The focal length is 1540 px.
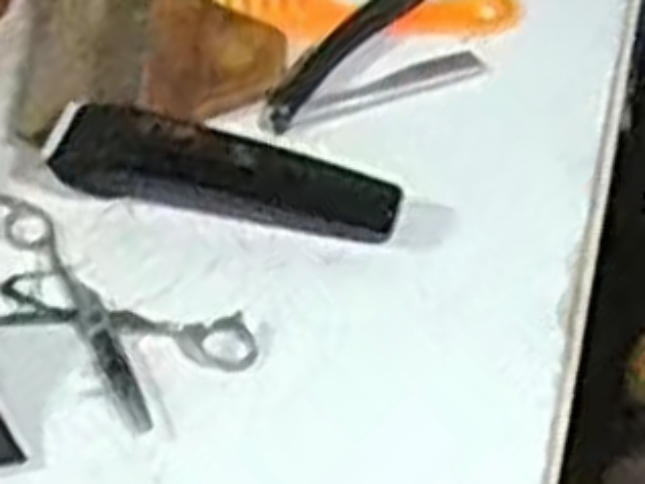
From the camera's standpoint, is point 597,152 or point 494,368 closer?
point 494,368

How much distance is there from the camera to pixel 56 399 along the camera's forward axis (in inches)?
26.63

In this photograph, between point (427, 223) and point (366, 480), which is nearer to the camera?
point (366, 480)

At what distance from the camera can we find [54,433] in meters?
0.67

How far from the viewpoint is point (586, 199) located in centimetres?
74.9

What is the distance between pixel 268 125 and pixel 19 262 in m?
0.15

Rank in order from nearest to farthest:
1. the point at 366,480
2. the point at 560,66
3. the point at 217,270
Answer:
the point at 366,480, the point at 217,270, the point at 560,66

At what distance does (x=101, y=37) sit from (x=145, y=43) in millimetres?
24

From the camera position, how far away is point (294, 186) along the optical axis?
2.404ft

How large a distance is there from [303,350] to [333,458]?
0.06 m

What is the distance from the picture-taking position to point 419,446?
66.5 cm

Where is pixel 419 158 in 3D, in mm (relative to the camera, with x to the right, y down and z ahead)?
(48, -42, 762)

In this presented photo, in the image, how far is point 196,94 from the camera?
80.3 centimetres

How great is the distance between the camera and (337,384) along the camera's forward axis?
2.240 feet

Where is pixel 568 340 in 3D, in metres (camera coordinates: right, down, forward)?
(0.111, 0.044, 0.690)

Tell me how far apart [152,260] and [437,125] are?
0.525ft

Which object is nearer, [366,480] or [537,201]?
[366,480]

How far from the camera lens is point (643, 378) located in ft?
5.01

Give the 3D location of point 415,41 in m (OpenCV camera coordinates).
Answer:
(0.049, -0.106, 0.814)

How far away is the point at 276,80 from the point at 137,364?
191 mm

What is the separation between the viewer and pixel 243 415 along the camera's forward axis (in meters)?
0.67

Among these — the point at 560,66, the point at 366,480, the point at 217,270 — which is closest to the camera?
the point at 366,480

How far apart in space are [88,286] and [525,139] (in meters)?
0.23
